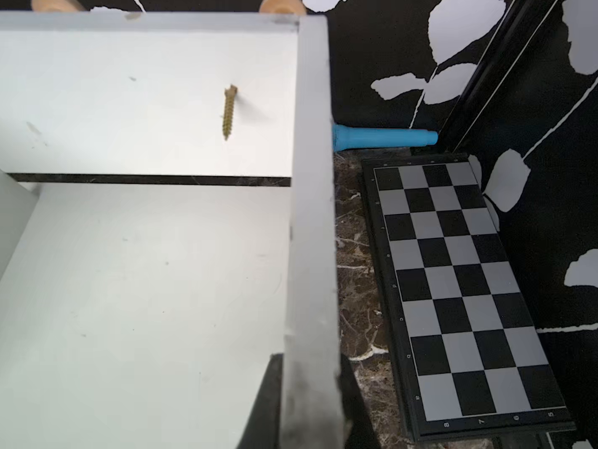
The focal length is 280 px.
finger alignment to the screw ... Left 4.0 cm / up 6.4 cm.
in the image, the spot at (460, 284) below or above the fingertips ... Above.
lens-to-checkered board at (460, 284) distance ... 37.6 cm.
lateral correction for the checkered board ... Right.
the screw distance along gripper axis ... 7.0 cm.
